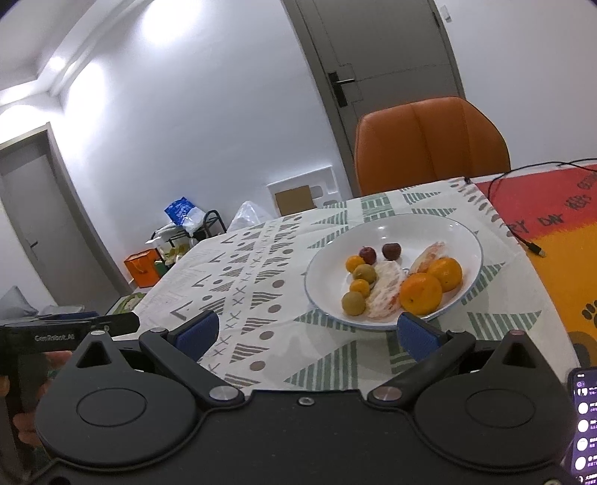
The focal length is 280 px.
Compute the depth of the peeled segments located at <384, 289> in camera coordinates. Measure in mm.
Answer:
286
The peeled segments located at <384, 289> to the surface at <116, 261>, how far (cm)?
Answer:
291.4
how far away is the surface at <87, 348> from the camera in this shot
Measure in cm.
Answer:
6.3
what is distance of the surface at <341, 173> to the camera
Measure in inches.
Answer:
68.5
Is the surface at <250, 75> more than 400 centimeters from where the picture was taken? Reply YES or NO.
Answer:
NO
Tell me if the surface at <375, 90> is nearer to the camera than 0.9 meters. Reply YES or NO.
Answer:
NO
